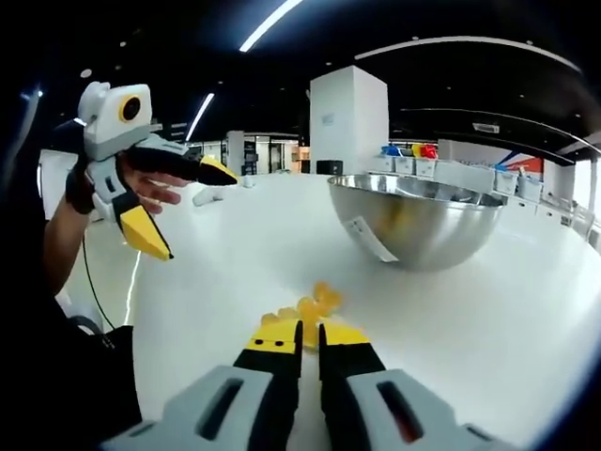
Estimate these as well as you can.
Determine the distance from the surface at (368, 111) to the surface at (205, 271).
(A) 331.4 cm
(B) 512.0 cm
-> (A) 331.4 cm
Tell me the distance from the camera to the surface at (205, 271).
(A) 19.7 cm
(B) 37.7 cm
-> (A) 19.7 cm
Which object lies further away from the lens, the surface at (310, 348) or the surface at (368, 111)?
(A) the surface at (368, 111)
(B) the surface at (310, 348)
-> (A) the surface at (368, 111)
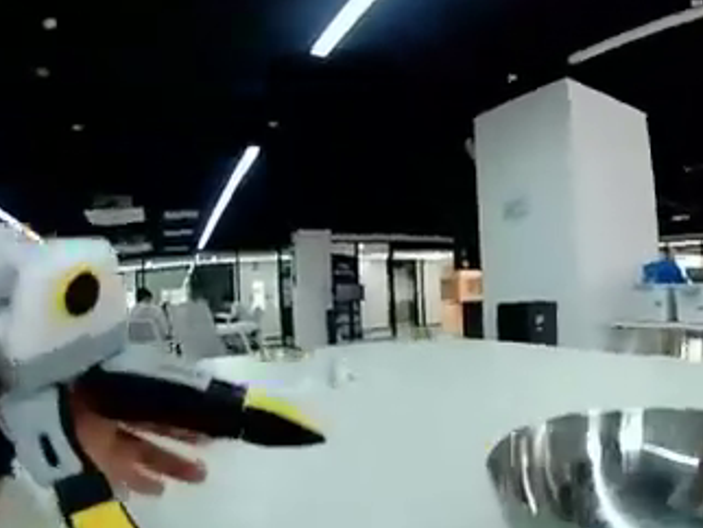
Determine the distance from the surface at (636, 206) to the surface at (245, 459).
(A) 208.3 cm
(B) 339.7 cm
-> (B) 339.7 cm
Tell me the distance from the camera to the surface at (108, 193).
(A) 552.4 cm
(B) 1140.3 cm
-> (A) 552.4 cm
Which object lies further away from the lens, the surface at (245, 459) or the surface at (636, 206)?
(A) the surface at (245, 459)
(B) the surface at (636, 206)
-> (B) the surface at (636, 206)
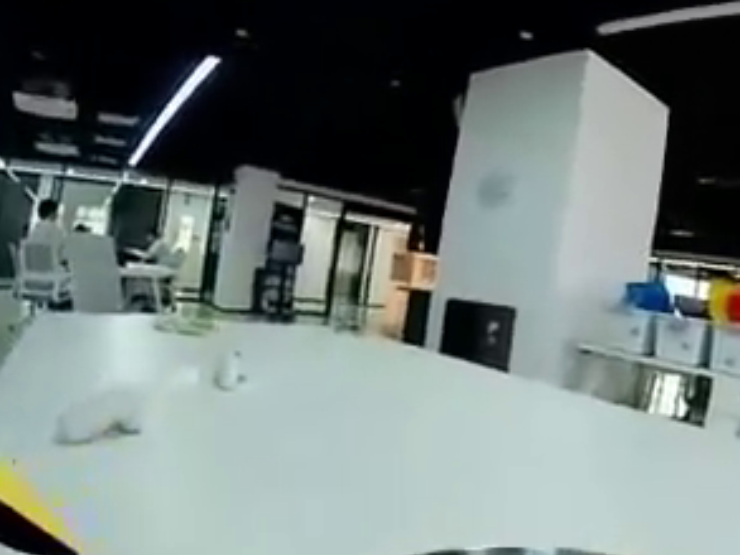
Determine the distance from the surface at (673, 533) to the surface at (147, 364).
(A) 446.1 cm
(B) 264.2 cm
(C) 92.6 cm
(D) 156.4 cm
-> (C) 92.6 cm
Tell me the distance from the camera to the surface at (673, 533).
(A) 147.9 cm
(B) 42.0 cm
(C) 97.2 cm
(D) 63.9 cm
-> (B) 42.0 cm
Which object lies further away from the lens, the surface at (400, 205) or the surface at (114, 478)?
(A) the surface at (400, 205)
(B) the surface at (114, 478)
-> (A) the surface at (400, 205)
